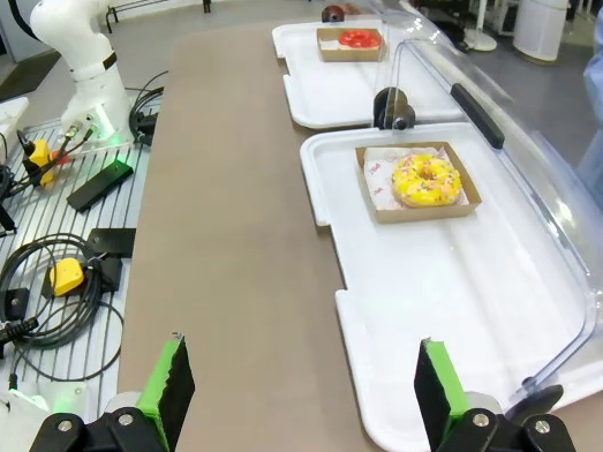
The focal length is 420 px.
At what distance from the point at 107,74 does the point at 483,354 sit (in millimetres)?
920

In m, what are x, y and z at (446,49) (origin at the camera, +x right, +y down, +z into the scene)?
(0.186, -0.225, 0.479)

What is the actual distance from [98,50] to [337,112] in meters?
0.56

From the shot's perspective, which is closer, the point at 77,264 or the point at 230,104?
the point at 77,264

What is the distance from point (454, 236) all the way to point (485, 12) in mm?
3595

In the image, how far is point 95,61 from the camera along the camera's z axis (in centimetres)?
81.1

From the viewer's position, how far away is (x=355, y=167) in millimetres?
595

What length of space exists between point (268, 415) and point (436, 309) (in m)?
0.21

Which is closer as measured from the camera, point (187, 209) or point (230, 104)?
point (187, 209)

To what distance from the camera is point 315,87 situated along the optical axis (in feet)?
2.50

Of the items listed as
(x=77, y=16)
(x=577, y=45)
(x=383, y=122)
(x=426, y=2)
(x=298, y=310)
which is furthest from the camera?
(x=577, y=45)

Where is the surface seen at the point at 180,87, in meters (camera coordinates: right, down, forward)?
(-0.249, -0.290, 0.813)

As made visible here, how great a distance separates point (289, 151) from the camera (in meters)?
0.64

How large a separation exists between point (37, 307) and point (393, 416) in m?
0.60

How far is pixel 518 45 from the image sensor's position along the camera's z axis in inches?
114.90

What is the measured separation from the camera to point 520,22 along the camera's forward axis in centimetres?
281.0

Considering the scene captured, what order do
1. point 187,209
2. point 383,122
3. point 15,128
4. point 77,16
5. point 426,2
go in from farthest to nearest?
1. point 426,2
2. point 15,128
3. point 77,16
4. point 383,122
5. point 187,209

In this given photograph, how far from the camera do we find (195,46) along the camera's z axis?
963mm

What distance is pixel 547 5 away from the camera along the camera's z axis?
8.243ft

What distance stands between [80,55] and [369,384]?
87.1 centimetres

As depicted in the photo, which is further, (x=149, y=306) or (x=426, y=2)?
(x=426, y=2)

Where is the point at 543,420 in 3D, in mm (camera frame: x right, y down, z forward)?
(61, 48, 84)

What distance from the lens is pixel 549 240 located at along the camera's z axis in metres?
0.49
